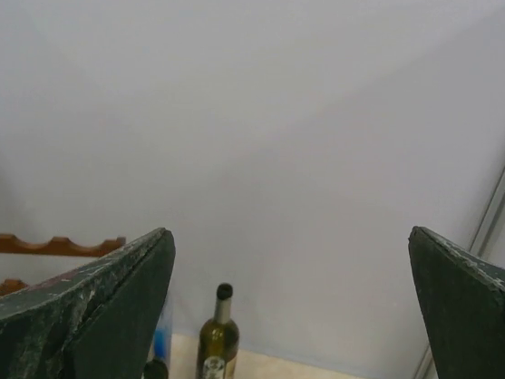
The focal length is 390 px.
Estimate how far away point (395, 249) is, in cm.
79.4
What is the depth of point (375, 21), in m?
0.637
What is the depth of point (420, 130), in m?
0.697
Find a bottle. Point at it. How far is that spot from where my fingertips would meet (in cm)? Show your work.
Where the fingertips would meet: at (291, 233), depth ≈ 14.9 cm
Bottle: at (220, 335), depth ≈ 69.1 cm
Ahead = object depth − fingertip depth = 69.1 − 14.9 = 54.2 cm
Right of the fingertips ≈ -14.0 cm
Down from the fingertips ≈ 25.6 cm
Distance = √(ahead² + right² + down²) = √(54.2² + (-14.0)² + 25.6²) = 61.6 cm
